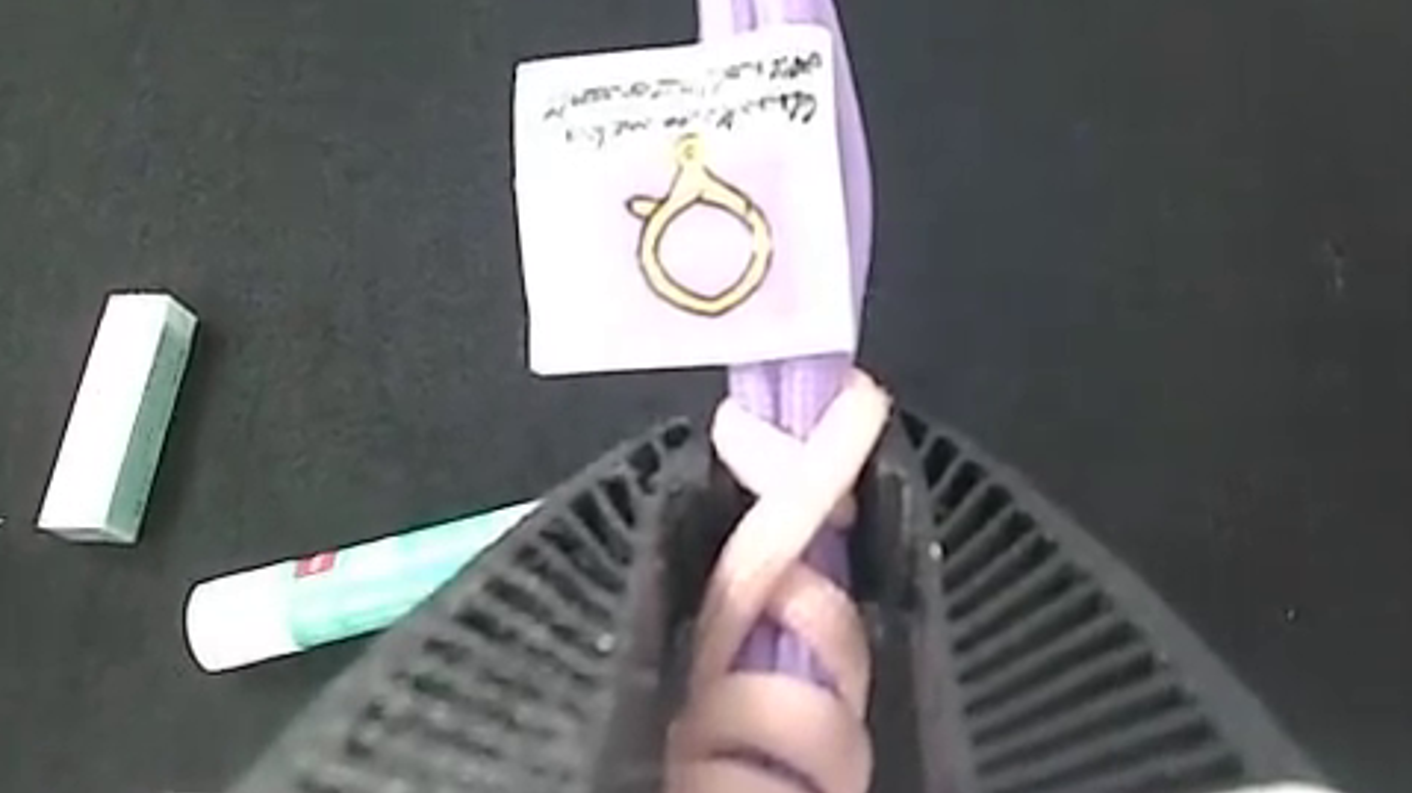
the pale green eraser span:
2.4 inches
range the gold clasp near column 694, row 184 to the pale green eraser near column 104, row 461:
10.6 inches
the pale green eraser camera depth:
13.0 inches
